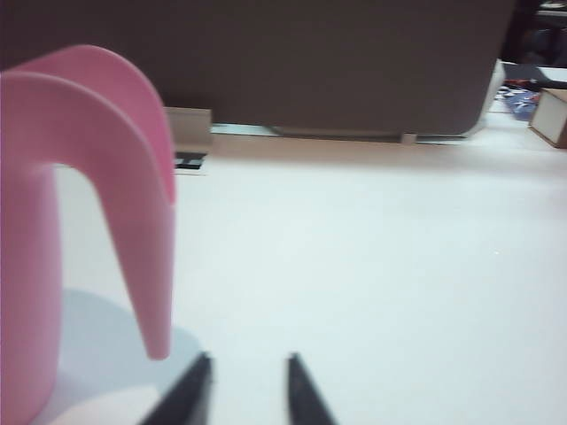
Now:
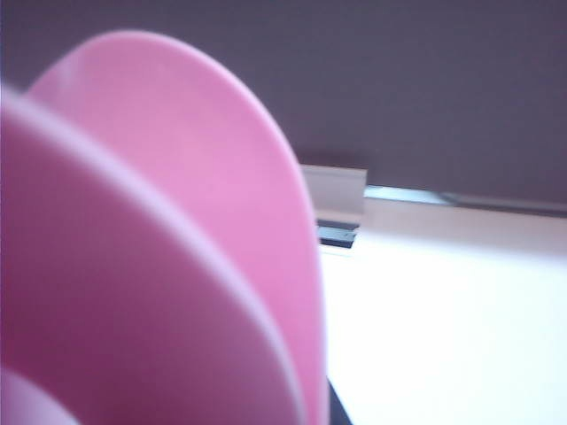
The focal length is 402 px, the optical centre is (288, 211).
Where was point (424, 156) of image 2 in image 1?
[254, 97]
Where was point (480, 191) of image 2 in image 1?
[297, 124]
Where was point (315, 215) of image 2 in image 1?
[173, 148]
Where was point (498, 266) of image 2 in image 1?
[301, 172]
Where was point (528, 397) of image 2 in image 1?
[299, 237]
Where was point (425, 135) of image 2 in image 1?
[252, 80]
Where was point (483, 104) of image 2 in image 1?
[290, 57]
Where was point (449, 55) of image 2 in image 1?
[261, 18]
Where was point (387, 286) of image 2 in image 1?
[224, 190]
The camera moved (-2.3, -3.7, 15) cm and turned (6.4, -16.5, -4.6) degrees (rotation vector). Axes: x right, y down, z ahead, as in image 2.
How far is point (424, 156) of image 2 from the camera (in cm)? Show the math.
In image 1: (254, 97)
Lens distortion: small
With the camera's turn undone = (254, 97) rotated by (-6.4, 16.5, 4.6) degrees = (378, 145)
Disparity in x = 378 − 424 = -46 px
Pixels from centre = 378 − 288 = 90 px
Depth = (focal length × move right − pixels from centre × move ahead) / disparity = (402 × (-2.3) − 90 × 15) / (-46) = (-924.6 − 1350) / (-46) = -2274.6 / (-46) = 49.4 cm
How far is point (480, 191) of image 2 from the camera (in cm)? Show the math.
In image 1: (297, 124)
Lens distortion: small
With the camera's turn undone = (297, 124) rotated by (-6.4, 16.5, 4.6) degrees = (421, 173)
Disparity in x = 421 − 480 = -59 px
Pixels from centre = 421 − 288 = 133 px
Depth = (focal length × move right − pixels from centre × move ahead) / disparity = (402 × (-2.3) − 133 × 15) / (-59) = (-924.6 − 1995) / (-59) = -2919.6 / (-59) = 49.5 cm
